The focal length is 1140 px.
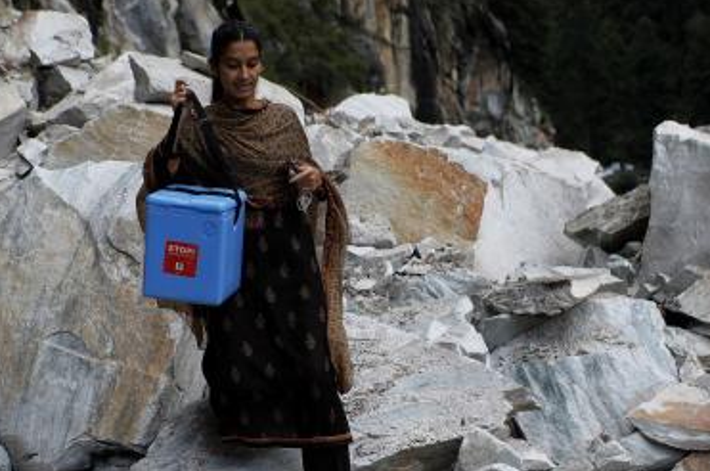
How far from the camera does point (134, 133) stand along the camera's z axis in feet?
19.7

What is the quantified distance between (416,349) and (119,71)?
3.55 m

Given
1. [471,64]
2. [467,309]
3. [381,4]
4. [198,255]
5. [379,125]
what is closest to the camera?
[198,255]

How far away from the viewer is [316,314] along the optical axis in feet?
11.6

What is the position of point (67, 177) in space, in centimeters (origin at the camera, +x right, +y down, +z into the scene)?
(-115, -24, 449)

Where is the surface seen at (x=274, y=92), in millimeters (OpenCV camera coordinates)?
(-503, -885, 7078)

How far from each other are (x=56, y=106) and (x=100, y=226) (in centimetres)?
269

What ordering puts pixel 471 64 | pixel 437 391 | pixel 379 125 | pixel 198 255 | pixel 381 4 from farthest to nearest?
1. pixel 471 64
2. pixel 381 4
3. pixel 379 125
4. pixel 437 391
5. pixel 198 255

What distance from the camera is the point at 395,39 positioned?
3689cm

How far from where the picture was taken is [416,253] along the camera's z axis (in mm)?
5660

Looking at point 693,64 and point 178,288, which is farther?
point 693,64

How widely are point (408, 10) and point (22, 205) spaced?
34.5 m

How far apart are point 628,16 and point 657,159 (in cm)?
6091

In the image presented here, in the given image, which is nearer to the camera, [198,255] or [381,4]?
[198,255]

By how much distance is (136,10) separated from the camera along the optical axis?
17.8 m

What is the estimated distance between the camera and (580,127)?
47.5m

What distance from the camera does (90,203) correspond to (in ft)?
14.3

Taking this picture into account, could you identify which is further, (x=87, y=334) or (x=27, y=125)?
(x=27, y=125)

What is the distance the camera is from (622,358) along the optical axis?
173 inches

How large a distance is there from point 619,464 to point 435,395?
0.64 metres

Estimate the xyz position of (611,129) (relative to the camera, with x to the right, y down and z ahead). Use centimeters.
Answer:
(1014, -421, 4686)

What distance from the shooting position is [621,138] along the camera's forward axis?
46.1 metres

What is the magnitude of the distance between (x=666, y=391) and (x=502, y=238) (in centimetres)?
207
